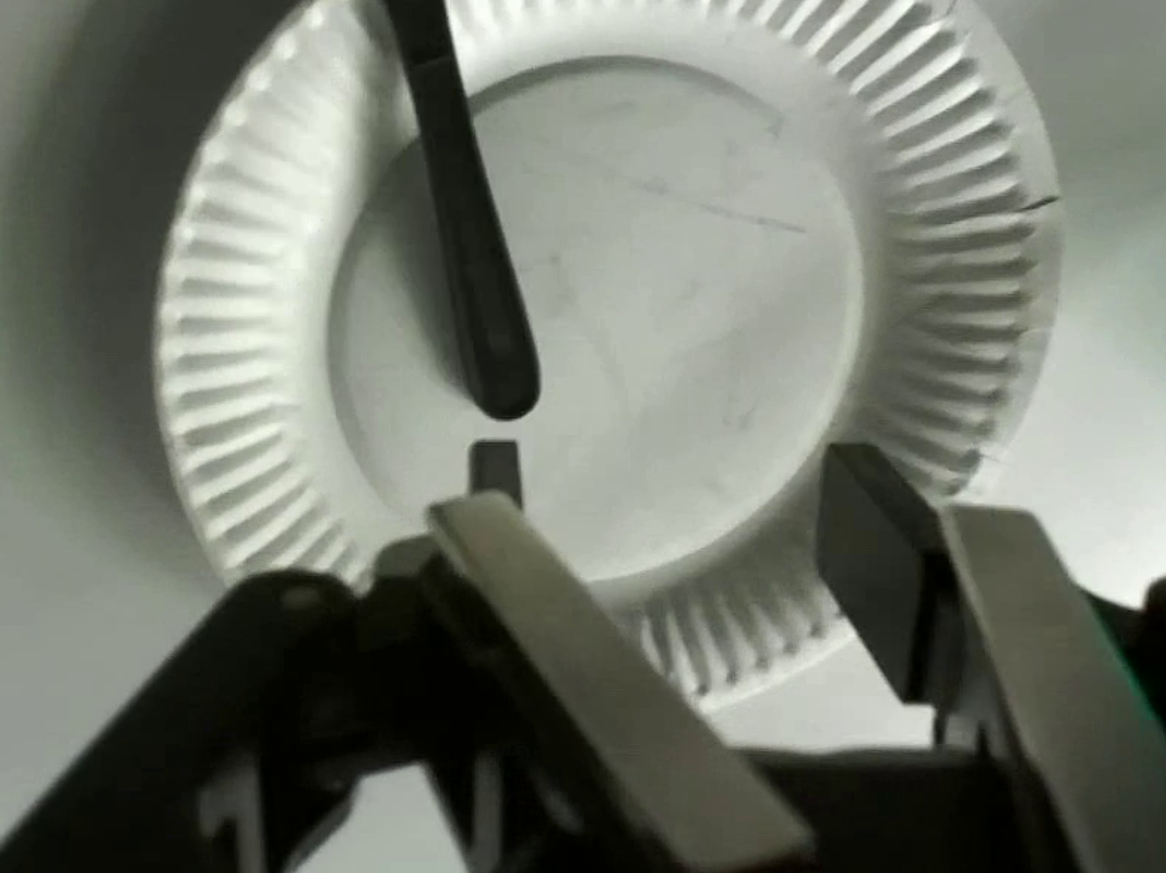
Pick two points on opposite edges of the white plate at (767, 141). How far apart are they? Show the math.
True size: about 21.3 cm
Opposite edges: (201, 147), (1035, 366)
Size in pixels = sqrt((1035 - 201)^2 + (366 - 147)^2) = 862 px
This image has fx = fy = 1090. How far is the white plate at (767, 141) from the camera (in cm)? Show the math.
Distance = focal length * true size / size in pixels = 1090 * 21.3 / 862 = 26.9 cm
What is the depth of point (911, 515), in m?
0.143
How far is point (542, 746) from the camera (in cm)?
8.9
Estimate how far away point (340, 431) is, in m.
0.273
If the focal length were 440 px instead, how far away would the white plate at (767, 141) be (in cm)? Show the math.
Distance = focal length * true size / size in pixels = 440 * 21.3 / 862 = 10.9 cm
